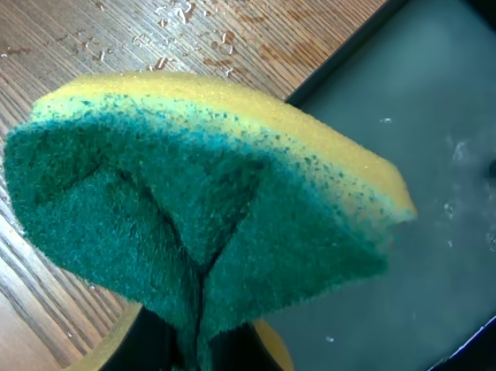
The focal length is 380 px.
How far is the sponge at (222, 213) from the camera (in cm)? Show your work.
Physical size ~ 5.9 cm
Opposite edges: (63, 86), (321, 292)
Size in the image = sqrt((321 - 63)**2 + (292 - 86)**2) = 330 px
Distance from the camera = focal length * physical size / size in the image = 380 * 5.9 / 330 = 6.8 cm
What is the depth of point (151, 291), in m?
0.074
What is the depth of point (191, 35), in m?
0.244
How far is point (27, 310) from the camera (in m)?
0.252
